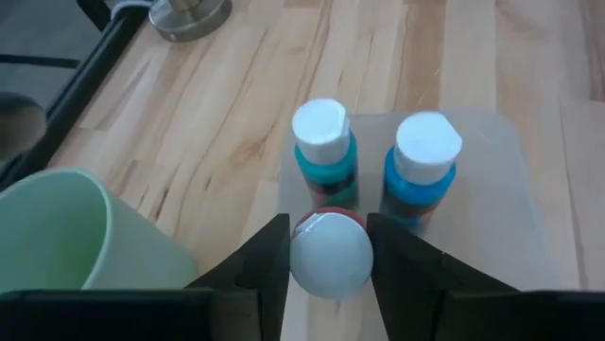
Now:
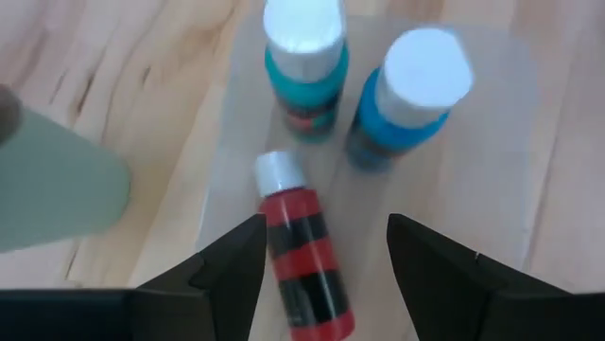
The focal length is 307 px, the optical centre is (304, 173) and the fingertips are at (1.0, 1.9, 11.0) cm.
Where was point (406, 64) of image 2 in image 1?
[411, 137]
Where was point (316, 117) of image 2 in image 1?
[340, 192]
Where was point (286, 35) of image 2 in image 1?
[308, 133]
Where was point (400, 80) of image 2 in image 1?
[410, 148]
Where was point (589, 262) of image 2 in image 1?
out of view
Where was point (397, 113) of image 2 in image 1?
[414, 173]
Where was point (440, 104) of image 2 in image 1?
[443, 159]
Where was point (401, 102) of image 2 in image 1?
[415, 164]
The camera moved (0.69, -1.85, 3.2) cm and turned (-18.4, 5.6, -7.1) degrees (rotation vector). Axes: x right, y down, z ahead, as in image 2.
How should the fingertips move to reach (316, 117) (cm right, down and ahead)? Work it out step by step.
Same point in image 1: (340, 192)
Lens distortion: small
With the camera's turn undone = (340, 192) rotated by (18.4, -5.6, 7.1) degrees = (314, 95)
Parallax in y = 95 - 117 = -22 px
Pixels from centre = 95 - 173 = -78 px
Depth = (focal length * move down - pixels from centre * move ahead) / parallax = (307 * (-1.85) - (-78) * 3.2) / (-22) = (-567.95 - (-249.6)) / (-22) = -318.35 / (-22) = 14.5 cm
Right of the camera = (x - centre x) * depth / focal length = (316 - 304) * 14.5 / 307 = 0.6 cm
Down from the camera = (y - centre y) * depth / focal length = (117 - 173) * 14.5 / 307 = -2.6 cm
From the fingertips = (right, down, depth) - fingertips = (0.6, -2.6, 14.5) - (1.0, 1.9, 11.0) = (-0.4, -4.5, 3.5) cm
Between the fingers? no
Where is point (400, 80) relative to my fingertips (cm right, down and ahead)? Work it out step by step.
Same point in image 1: (410, 148)
Lens distortion: small
With the camera's turn undone = (410, 148) rotated by (18.4, -5.6, 7.1) degrees = (392, 58)
Parallax in y = 58 - 80 = -22 px
Pixels from centre = 58 - 173 = -115 px
Depth = (focal length * move down - pixels from centre * move ahead) / parallax = (307 * (-1.85) - (-115) * 3.2) / (-22) = (-567.95 - (-368)) / (-22) = -199.95 / (-22) = 9.1 cm
Right of the camera = (x - centre x) * depth / focal length = (400 - 304) * 9.1 / 307 = 2.8 cm
Down from the camera = (y - centre y) * depth / focal length = (80 - 173) * 9.1 / 307 = -2.8 cm
From the fingertips = (right, down, depth) - fingertips = (2.8, -2.8, 9.1) - (1.0, 1.9, 11.0) = (1.8, -4.7, -1.9) cm
Between the fingers? no
